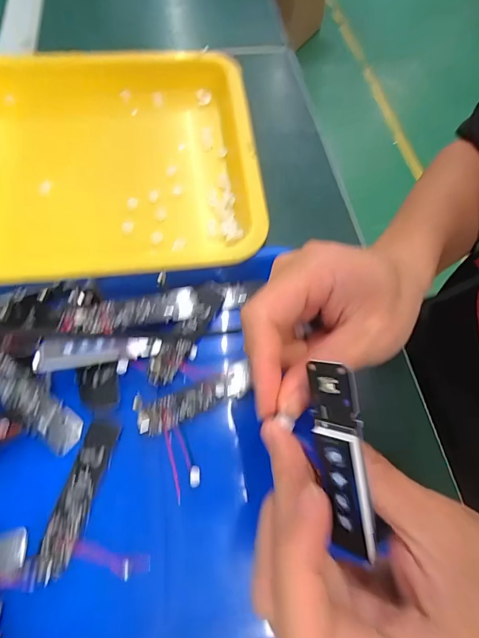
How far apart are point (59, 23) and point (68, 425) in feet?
3.978

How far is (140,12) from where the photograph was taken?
970mm

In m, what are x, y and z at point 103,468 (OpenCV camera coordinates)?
(-0.082, 0.089, 0.242)

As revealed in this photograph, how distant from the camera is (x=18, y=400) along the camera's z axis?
0.245 metres

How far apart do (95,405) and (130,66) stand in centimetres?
32.8

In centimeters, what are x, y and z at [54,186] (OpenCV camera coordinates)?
(-16.1, -11.7, 32.9)

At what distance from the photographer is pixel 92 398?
0.251m

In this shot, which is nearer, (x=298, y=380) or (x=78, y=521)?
(x=298, y=380)

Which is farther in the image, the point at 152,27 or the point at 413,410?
the point at 152,27

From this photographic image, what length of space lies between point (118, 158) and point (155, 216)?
0.074 meters

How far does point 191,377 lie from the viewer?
26.1cm

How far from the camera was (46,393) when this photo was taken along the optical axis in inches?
9.86

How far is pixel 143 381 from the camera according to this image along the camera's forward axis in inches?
10.15

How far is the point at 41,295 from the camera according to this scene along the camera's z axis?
0.265 meters

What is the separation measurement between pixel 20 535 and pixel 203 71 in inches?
15.89

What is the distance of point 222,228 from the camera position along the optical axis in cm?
32.1

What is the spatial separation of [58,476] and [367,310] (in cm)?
20.6

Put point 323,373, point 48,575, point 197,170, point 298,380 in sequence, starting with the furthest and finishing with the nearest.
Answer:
point 197,170 > point 48,575 > point 298,380 > point 323,373

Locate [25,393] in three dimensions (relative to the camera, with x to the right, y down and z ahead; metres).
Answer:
(-0.133, 0.045, 0.247)

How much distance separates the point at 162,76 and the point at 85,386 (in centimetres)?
31.3

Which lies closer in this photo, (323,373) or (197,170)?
(323,373)

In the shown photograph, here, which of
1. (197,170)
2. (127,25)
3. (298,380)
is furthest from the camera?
(127,25)

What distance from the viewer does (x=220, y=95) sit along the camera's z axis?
0.379 meters
